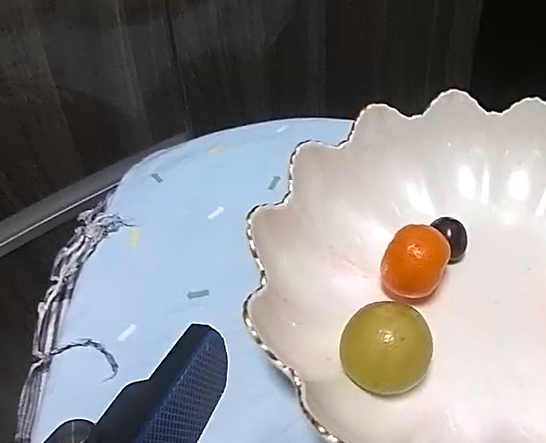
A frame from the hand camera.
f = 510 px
Tell me the distance from the viewpoint to the spot at 43,48. Tell me briefly. Looks like 15.4 in.
Tell me the distance from the viewpoint to the spot at 85,112. Tell me briefly. Looks like 17.9 in.
Tell me the distance from the viewpoint to the spot at 335,45. Tell me briefly. Looks like 22.1 in.
Tell me the distance from the viewpoint to the spot at 160,120. Tell me briefly. Looks like 20.0 in.
Tell me the distance from the viewpoint to the spot at 60,243. Tell me briefly. Looks like 20.3 in.
Tell me the distance from the viewpoint to the spot at 234,182. Tell me briefly. Looks like 15.6 in.
Distance of the spot at 388,2 from the lens? Answer in a sentence. I'd say 21.9 in.
